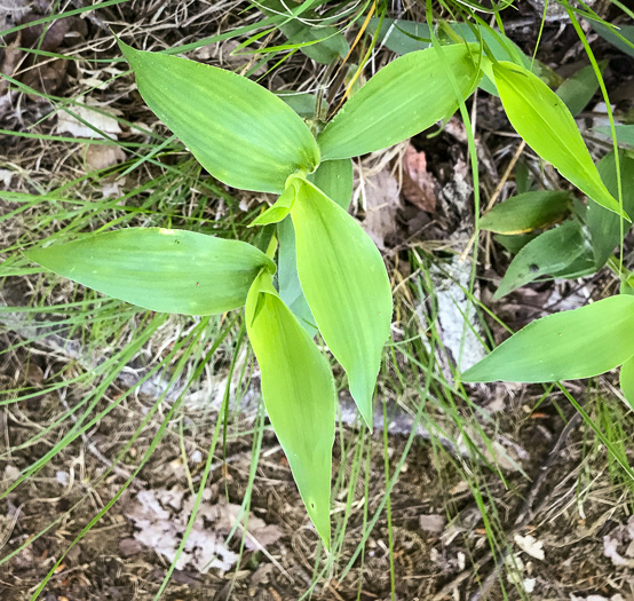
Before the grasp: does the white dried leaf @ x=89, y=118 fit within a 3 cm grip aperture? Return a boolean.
true
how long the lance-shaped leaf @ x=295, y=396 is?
9 cm
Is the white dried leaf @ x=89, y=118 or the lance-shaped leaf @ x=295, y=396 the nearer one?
the lance-shaped leaf
